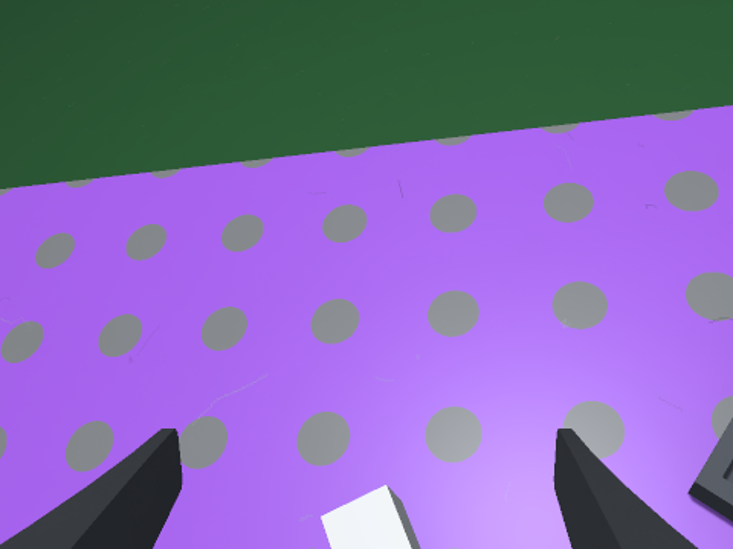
Operator: i need the depth for the block @ (371, 523)
A) 42.4cm B) 19.7cm C) 9.2cm
Robot: B
Operator: i need the depth for pixel (701, 328)
A) 10.1cm B) 22.2cm
Robot: B
Operator: i need the depth for pixel (495, 266)
A) 12.9cm B) 25.6cm C) 3.3cm D) 6.5cm
Robot: B
Operator: i need the depth for pixel (141, 206)
A) 32.0cm B) 45.8cm C) 15.7cm D) 22.4cm
Robot: A
Operator: i need the depth for pixel (90, 465)
A) 13.4cm B) 49.0cm C) 25.7cm
Robot: C
Operator: i need the depth for pixel (9, 435)
A) 27.3cm B) 16.5cm C) 45.3cm
Robot: A
